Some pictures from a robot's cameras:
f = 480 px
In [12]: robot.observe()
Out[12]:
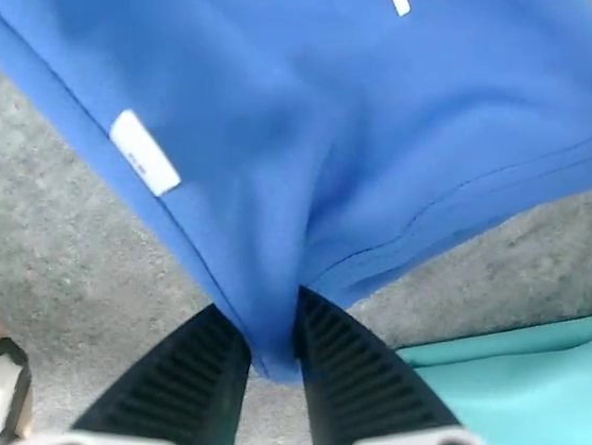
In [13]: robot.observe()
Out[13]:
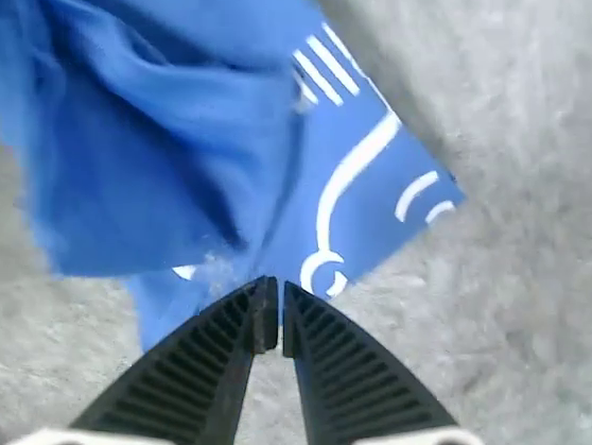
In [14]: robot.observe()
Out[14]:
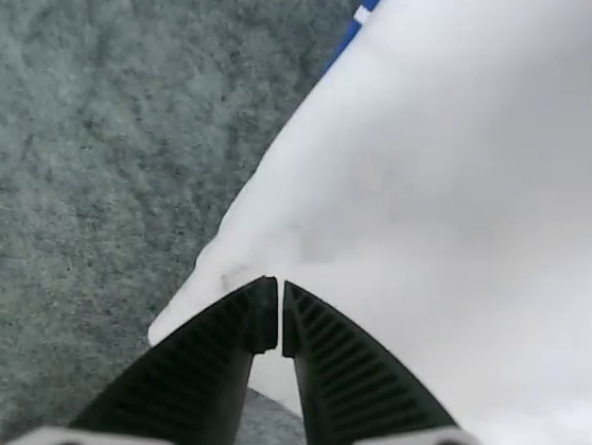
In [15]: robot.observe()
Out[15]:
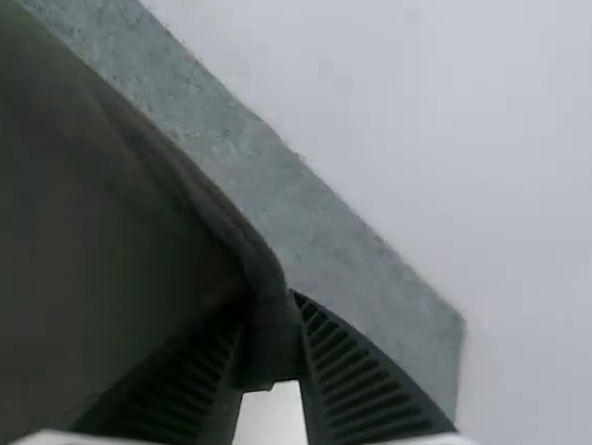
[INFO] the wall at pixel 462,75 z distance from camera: 42.6 cm
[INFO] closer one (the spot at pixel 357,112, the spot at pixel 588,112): The spot at pixel 588,112
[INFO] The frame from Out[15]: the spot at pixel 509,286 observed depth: 59.9 cm
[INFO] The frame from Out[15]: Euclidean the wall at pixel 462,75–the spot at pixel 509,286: 29.9 cm
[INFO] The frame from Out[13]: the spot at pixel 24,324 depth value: 22.2 cm
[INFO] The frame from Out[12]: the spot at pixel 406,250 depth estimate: 16.2 cm
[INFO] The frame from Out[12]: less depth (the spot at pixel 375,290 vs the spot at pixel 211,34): The spot at pixel 211,34
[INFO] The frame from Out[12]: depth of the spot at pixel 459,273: 18.5 cm
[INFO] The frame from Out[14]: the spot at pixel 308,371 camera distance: 10.1 cm
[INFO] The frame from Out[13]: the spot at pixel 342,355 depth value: 10.2 cm
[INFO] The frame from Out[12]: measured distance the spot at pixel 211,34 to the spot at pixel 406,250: 9.2 cm
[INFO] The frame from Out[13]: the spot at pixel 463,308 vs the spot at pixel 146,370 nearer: The spot at pixel 146,370
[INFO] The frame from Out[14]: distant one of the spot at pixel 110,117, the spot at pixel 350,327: The spot at pixel 110,117
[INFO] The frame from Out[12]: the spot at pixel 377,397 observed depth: 9.0 cm
